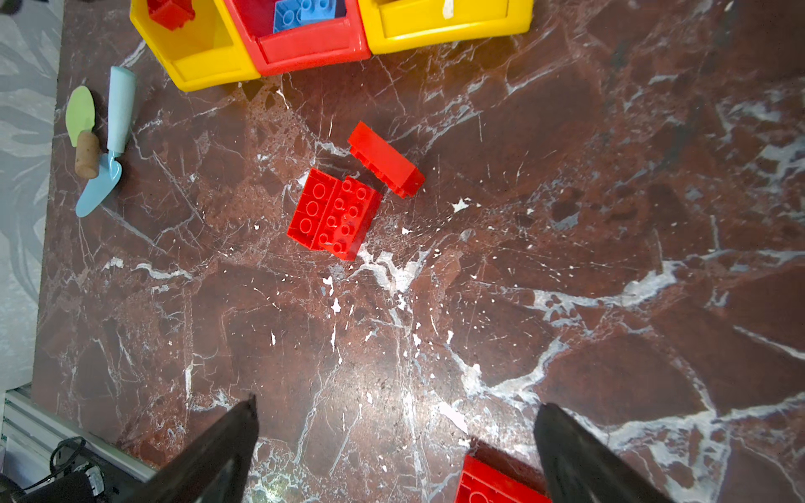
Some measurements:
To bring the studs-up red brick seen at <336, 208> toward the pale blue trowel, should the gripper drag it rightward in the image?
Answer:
no
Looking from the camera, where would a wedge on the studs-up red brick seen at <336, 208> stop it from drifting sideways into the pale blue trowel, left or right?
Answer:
left
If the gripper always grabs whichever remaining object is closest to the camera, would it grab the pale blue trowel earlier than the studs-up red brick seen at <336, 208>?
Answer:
no
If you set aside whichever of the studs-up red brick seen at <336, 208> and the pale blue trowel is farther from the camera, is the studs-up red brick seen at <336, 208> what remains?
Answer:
yes
